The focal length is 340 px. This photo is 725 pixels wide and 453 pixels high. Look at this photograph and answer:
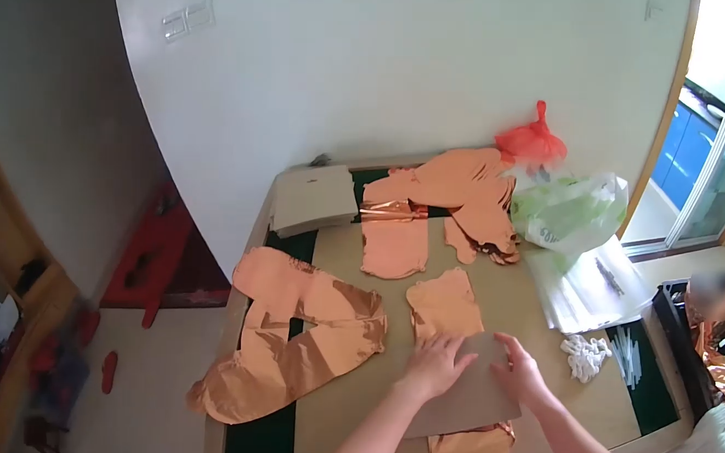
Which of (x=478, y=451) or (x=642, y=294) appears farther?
(x=642, y=294)

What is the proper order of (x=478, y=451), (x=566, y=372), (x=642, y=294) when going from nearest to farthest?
1. (x=478, y=451)
2. (x=566, y=372)
3. (x=642, y=294)

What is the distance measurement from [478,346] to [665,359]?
425 mm

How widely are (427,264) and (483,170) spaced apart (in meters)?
0.394

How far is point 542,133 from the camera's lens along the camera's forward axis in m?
0.913

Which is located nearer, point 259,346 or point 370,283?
point 259,346

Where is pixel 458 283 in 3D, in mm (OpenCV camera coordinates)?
(192, 115, 653)

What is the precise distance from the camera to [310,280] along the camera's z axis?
718 millimetres

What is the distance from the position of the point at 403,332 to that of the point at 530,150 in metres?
0.680

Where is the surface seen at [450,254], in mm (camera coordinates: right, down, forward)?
(191, 60, 715)

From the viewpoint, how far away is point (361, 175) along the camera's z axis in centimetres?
99.6

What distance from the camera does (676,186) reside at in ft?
6.602

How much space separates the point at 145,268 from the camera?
6.652 ft

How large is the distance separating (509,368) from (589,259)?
0.363 m

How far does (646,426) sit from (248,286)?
2.829 ft

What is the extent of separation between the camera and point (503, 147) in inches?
37.21

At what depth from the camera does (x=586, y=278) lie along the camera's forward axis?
600mm

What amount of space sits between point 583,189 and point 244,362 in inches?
30.73

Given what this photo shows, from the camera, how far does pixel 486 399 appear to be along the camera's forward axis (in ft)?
1.484

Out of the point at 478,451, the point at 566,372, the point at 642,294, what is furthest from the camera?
the point at 642,294

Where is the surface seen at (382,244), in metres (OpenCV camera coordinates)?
(0.046, 0.042, 0.770)

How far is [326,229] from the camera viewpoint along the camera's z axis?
0.832m
